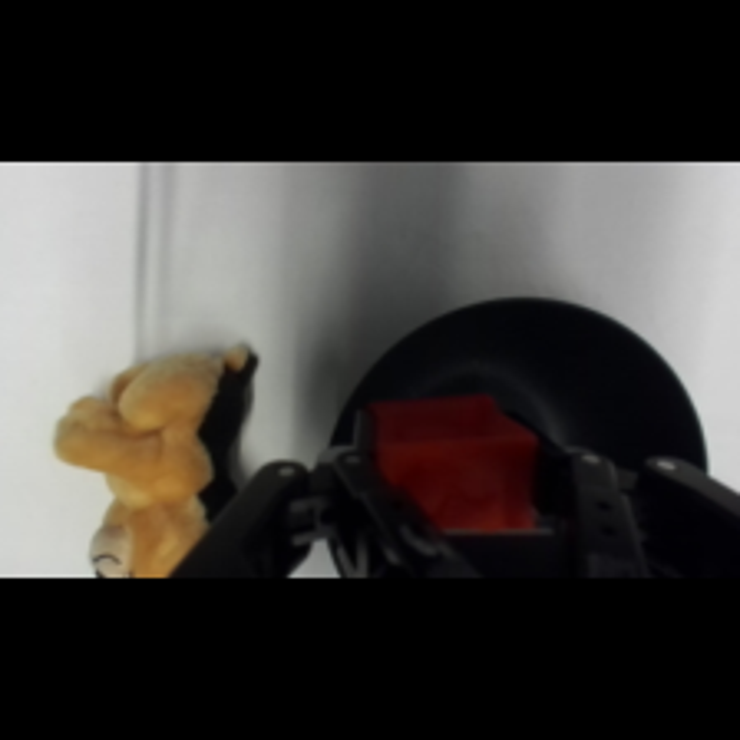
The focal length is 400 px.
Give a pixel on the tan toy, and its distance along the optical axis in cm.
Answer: (153,444), 17.1 cm
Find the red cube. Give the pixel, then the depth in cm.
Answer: (444,464), 12.3 cm
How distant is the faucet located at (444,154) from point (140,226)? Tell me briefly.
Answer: I don't see a faucet.
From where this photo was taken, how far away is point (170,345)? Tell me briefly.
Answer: Looking through the camera, point (170,345) is about 22.5 cm away.
